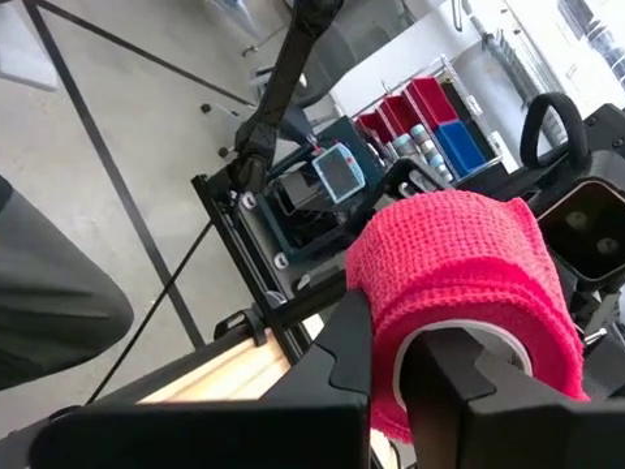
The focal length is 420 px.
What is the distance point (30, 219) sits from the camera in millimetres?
638

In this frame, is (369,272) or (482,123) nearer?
(369,272)

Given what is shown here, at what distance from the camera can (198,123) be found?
285.9 centimetres

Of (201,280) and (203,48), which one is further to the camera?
(203,48)

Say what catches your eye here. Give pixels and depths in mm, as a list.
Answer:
- roll (465, 306): 78 mm

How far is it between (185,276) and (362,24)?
3718 mm

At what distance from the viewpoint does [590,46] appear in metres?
3.544

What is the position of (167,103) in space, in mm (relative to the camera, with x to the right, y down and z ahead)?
(-882, -800, 2637)

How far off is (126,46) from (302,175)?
1299mm

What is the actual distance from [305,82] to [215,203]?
257.4cm

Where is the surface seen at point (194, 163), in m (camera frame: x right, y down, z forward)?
(-0.688, -0.417, 2.532)

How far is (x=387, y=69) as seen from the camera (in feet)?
14.515

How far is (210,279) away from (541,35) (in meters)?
3.944

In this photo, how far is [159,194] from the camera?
83.15 inches

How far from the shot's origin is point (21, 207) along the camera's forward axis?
63.6 centimetres

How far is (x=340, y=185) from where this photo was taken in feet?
8.123

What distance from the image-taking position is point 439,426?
0.216ft

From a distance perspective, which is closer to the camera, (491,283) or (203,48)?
(491,283)
